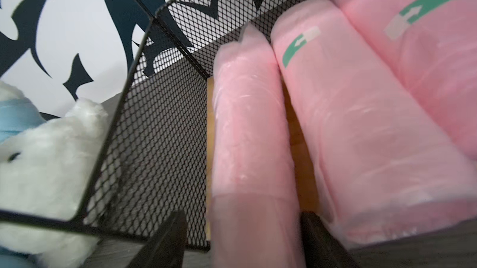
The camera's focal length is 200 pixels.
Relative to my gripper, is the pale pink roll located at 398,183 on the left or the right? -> right
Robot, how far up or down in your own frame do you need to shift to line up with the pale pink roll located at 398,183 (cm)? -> 4.0 up
